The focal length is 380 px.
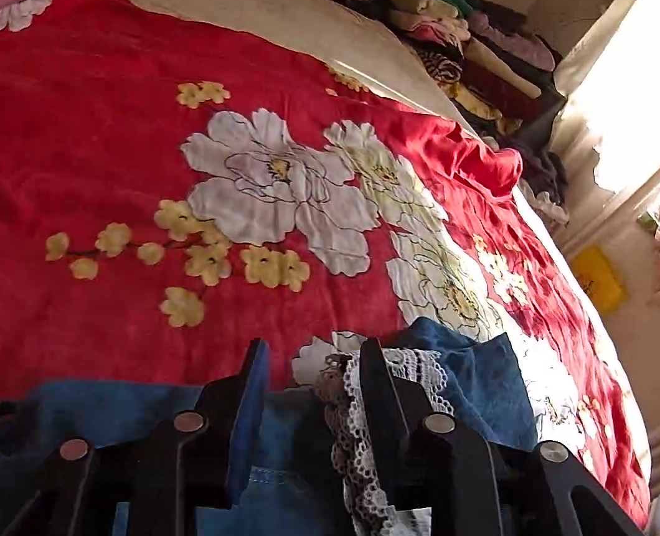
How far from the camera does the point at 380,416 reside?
8.5cm

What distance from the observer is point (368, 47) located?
95.2 centimetres

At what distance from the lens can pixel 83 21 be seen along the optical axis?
0.30m

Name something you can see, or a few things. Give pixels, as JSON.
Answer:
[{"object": "lace hem", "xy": [362, 464]}]

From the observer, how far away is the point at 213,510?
11.8cm

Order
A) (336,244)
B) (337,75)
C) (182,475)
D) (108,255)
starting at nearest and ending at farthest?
1. (182,475)
2. (108,255)
3. (336,244)
4. (337,75)

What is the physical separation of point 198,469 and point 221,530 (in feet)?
0.26

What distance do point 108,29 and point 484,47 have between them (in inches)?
67.45

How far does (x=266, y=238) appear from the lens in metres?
0.24

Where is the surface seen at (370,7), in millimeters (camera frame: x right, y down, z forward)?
(192, -1140, 1399)

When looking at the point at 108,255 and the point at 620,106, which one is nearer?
the point at 108,255

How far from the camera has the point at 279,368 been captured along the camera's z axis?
0.633 ft

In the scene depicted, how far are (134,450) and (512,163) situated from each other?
652 millimetres

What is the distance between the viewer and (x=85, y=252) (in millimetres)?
171

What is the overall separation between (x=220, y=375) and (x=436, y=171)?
42.6cm

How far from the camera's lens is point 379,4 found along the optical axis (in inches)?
58.48

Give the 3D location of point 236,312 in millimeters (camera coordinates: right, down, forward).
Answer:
(-49, 24, 199)

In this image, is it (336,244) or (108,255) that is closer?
(108,255)
